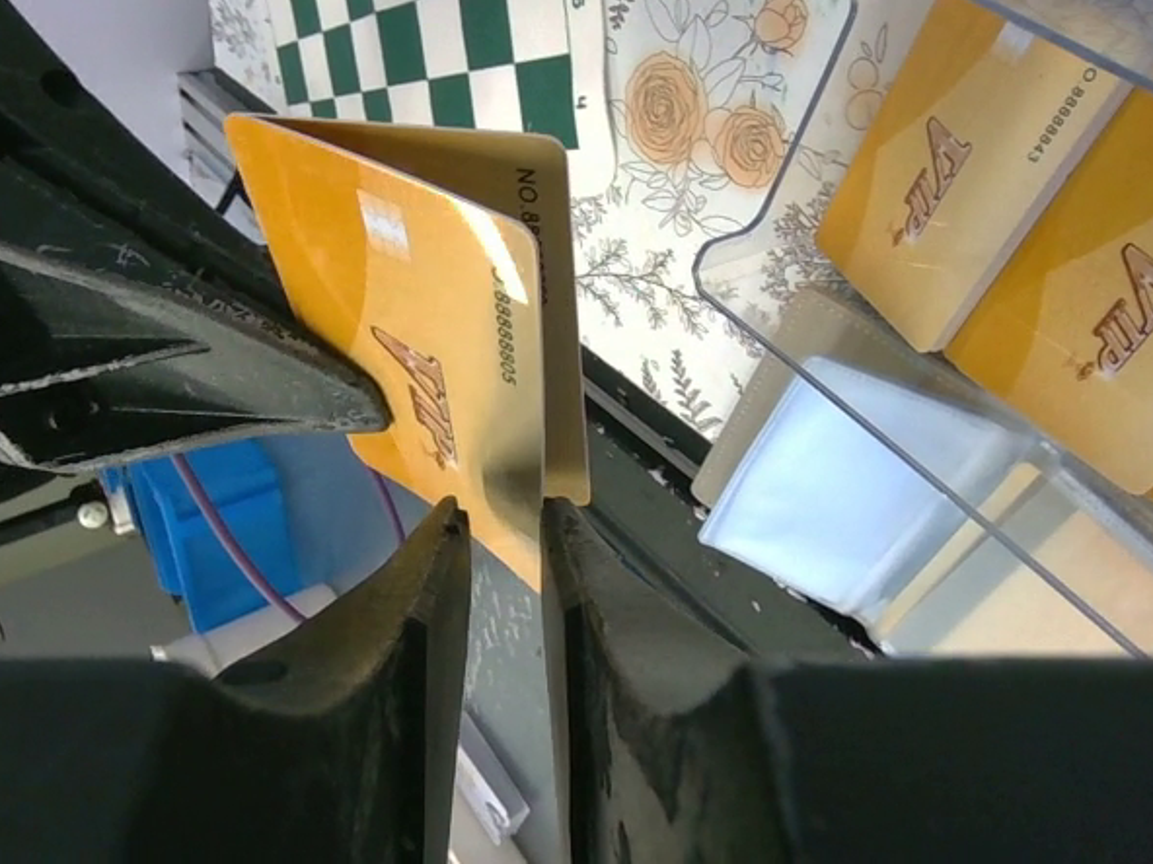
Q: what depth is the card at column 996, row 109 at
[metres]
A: 0.199 metres
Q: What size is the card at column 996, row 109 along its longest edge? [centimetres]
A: 7.6 centimetres
